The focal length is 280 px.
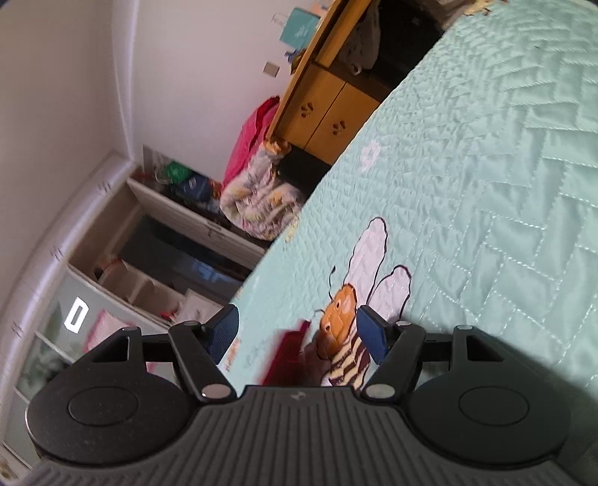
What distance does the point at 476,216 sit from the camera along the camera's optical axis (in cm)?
10.2

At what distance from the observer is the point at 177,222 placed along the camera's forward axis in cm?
286.6

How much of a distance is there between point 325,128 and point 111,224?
255.9 centimetres

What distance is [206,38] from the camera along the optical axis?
4.632 ft

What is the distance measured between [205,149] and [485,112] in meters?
2.467

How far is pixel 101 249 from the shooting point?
247.0 cm

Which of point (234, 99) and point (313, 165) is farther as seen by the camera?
point (234, 99)

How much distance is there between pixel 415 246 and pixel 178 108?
2386 millimetres

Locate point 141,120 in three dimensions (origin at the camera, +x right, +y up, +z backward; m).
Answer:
(-1.489, 1.176, -2.102)

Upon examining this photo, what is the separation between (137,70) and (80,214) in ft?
5.049

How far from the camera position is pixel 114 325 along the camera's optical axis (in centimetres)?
194.9

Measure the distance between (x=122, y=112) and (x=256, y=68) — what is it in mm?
1510

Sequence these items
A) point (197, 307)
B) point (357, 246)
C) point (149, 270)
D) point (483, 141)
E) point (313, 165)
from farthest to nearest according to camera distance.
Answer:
1. point (149, 270)
2. point (197, 307)
3. point (313, 165)
4. point (357, 246)
5. point (483, 141)

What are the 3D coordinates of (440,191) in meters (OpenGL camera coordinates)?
(0.074, 0.029, -0.133)

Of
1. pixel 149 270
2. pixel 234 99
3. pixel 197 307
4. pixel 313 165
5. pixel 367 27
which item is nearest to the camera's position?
pixel 367 27

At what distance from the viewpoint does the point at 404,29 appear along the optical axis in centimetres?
93.1

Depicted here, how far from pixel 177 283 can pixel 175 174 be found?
52.16 inches

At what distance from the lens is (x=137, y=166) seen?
2.667 metres

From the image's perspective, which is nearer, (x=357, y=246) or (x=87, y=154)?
(x=357, y=246)

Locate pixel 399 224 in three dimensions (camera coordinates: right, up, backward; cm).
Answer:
(6.1, 1.3, -16.4)

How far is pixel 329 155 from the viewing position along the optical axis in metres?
1.386

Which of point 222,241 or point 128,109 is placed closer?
point 128,109

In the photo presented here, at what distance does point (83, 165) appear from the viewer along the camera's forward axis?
2.103 metres
